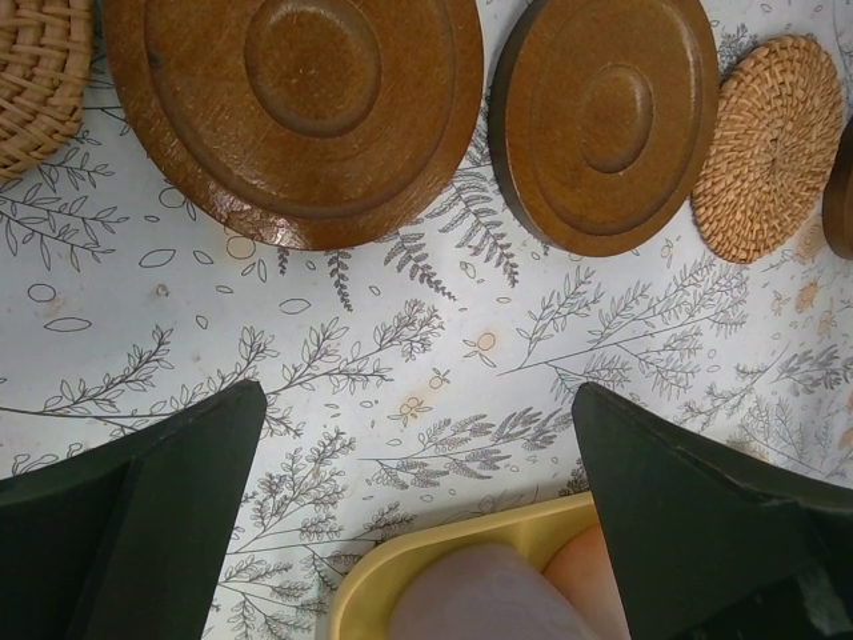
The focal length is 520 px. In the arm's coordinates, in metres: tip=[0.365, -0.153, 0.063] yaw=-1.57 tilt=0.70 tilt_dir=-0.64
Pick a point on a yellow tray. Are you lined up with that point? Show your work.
Yellow tray: pixel (537, 530)
Going straight down, the gripper lands at: (354, 336)
Error right in the picture ~ 0.095 m
Error up in the picture ~ -0.122 m
Picture right, in the arm's axes = (cos(yaw), sin(yaw)) = (cos(-1.57), sin(-1.57)) = (0.001, -1.000)
Picture up, in the arm's axes = (-sin(yaw), cos(yaw)) = (1.000, 0.001)
Move = error right * picture right + error up * picture up = 0.095 * (0.001, -1.000) + (-0.122) * (1.000, 0.001) = (-0.122, -0.095) m
Goal = tip + move = (0.365, -0.153) + (-0.122, -0.095) = (0.243, -0.248) m
Distance to move = sqrt((-0.122)**2 + (-0.095)**2) = 0.155 m
Lined up (within 0.02 m)? 0.155 >= 0.02, so no
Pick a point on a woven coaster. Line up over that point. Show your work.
Woven coaster: pixel (768, 163)
Going straight down, the gripper lands at: (354, 336)
Error right in the picture ~ 0.214 m
Error up in the picture ~ 0.061 m
Picture right, in the arm's axes = (cos(yaw), sin(yaw)) = (cos(-1.57), sin(-1.57)) = (0.001, -1.000)
Picture up, in the arm's axes = (-sin(yaw), cos(yaw)) = (1.000, 0.001)
Move = error right * picture right + error up * picture up = 0.214 * (0.001, -1.000) + 0.061 * (1.000, 0.001) = (0.061, -0.214) m
Goal = tip + move = (0.365, -0.153) + (0.061, -0.214) = (0.426, -0.367) m
Distance to move = sqrt(0.061**2 + (-0.214)**2) = 0.223 m
Lined up before moving (within 0.02 m)? 0.223 >= 0.02, so no
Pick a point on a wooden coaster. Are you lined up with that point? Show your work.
Wooden coaster: pixel (312, 120)
Going straight down, the gripper lands at: (354, 336)
Error right in the picture ~ -0.013 m
Error up in the picture ~ 0.074 m
Picture right, in the arm's axes = (cos(yaw), sin(yaw)) = (cos(-1.57), sin(-1.57)) = (0.001, -1.000)
Picture up, in the arm's axes = (-sin(yaw), cos(yaw)) = (1.000, 0.001)
Move = error right * picture right + error up * picture up = -0.013 * (0.001, -1.000) + 0.074 * (1.000, 0.001) = (0.074, 0.013) m
Goal = tip + move = (0.365, -0.153) + (0.074, 0.013) = (0.439, -0.140) m
Distance to move = sqrt(0.074**2 + 0.013**2) = 0.075 m
Lined up (within 0.02 m)? 0.075 >= 0.02, so no
